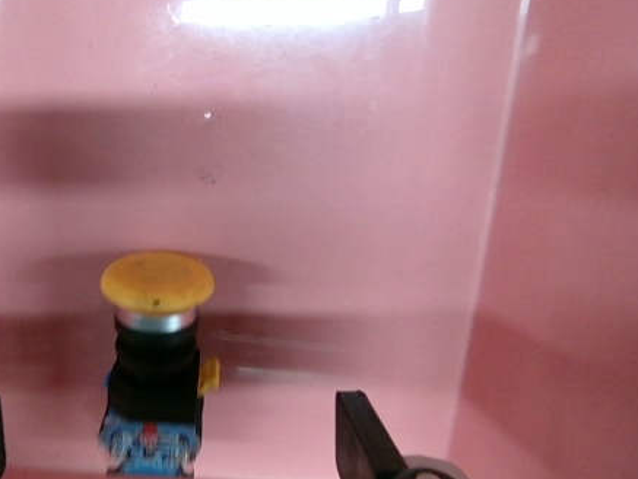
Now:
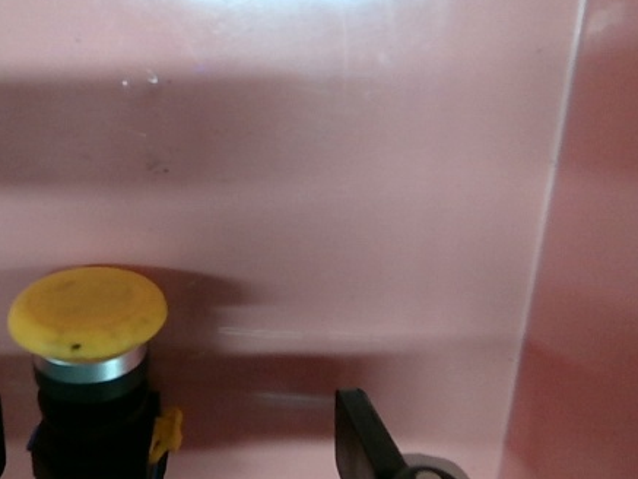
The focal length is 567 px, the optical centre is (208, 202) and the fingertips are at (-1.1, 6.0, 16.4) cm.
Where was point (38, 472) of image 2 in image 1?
[111, 401]
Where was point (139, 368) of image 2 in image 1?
[192, 326]
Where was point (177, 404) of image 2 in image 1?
[216, 356]
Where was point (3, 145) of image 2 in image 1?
[90, 158]
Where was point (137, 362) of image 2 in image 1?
[192, 321]
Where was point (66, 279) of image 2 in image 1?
[138, 259]
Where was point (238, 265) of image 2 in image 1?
[264, 253]
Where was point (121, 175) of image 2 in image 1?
[179, 182]
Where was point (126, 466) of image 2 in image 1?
[181, 396]
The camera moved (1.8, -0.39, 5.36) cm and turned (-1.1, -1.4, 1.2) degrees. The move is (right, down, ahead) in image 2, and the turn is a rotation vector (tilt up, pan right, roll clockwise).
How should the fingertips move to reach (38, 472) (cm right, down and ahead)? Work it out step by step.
Match in image 1: (111, 401)
Lens distortion: small
With the camera's turn undone = (111, 401) rotated by (1.1, 1.4, -1.2) degrees = (130, 390)
Parallax in x = 130 - 38 = 92 px
Pixels from centre = 130 - 208 = -78 px
Depth = (focal length × move right - pixels from centre × move ahead) / parallax = (567 × 1.8 - (-78) × 5.36) / 92 = (1020.6 - (-418.08)) / 92 = 1438.68 / 92 = 15.6 cm
Right of the camera = (x - centre x) × depth / focal length = (38 - 208) × 15.6 / 567 = -4.7 cm
Down from the camera = (y - centre y) × depth / focal length = (472 - 202) × 15.6 / 567 = 7.4 cm
From the fingertips = (right, down, depth) - fingertips = (-4.7, 7.4, 15.6) - (-1.1, 6.0, 16.4) = (-3.6, 1.4, -0.8) cm
Would closing now pinch that exact spot? maybe
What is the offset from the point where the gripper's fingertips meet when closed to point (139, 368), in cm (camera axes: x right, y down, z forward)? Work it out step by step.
Match in image 1: (192, 326)
Lens distortion: small
With the camera's turn undone = (192, 326) rotated by (1.1, 1.4, -1.2) degrees = (208, 315)
Parallax in x = 208 - 139 = 69 px
Pixels from centre = 208 - 208 = 0 px
Depth = (focal length × move right - pixels from centre × move ahead) / parallax = (567 × 1.8 - 0 × 5.36) / 69 = (1020.6 - 0) / 69 = 1020.6 / 69 = 14.8 cm
Right of the camera = (x - centre x) × depth / focal length = (139 - 208) × 14.8 / 567 = -1.8 cm
Down from the camera = (y - centre y) × depth / focal length = (368 - 202) × 14.8 / 567 = 4.3 cm
From the fingertips = (right, down, depth) - fingertips = (-1.8, 4.3, 14.8) - (-1.1, 6.0, 16.4) = (-0.7, -1.7, -1.6) cm
Would closing now pinch that exact spot? maybe
